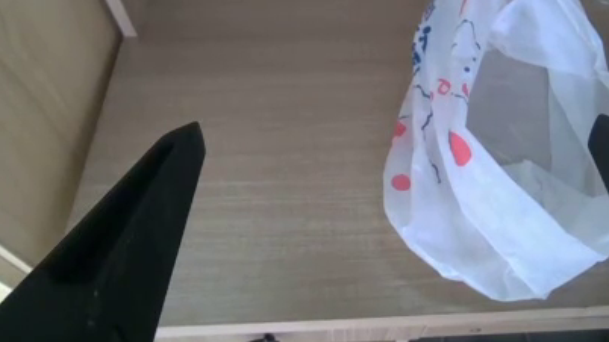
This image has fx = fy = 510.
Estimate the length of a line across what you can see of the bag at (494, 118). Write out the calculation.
Real span ≈ 24.4 cm
Edge pixels: (427, 11), (589, 269)
Span in pixels = √((589 − 427)² + (269 − 11)²) = 305 px
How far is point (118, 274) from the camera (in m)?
0.08
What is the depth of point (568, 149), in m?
0.45
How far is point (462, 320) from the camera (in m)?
0.38
